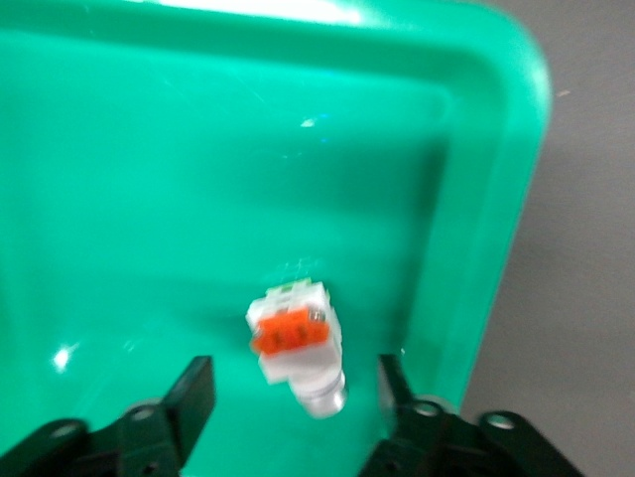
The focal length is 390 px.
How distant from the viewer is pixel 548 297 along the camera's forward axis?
0.20 metres

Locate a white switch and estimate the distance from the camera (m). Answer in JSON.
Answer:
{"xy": [296, 343], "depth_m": 0.173}

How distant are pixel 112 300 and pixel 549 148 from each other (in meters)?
0.23

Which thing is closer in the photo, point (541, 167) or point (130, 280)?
point (541, 167)

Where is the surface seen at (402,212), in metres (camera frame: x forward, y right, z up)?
(0.180, 0.038, 0.014)

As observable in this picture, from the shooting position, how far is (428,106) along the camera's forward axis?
16.3cm

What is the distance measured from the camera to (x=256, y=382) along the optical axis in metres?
0.22

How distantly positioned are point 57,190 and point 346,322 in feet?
0.51

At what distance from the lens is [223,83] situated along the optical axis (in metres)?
0.16

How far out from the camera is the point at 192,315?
20.4 cm

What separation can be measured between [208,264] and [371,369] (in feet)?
0.35

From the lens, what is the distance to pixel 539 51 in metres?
0.15

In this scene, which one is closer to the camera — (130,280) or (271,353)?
(271,353)

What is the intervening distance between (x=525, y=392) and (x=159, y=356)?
208mm

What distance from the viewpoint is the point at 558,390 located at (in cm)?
21.6

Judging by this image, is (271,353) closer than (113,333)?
Yes

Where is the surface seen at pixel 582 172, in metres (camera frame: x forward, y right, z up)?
(0.171, 0.118, 0.032)

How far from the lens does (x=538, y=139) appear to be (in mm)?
139
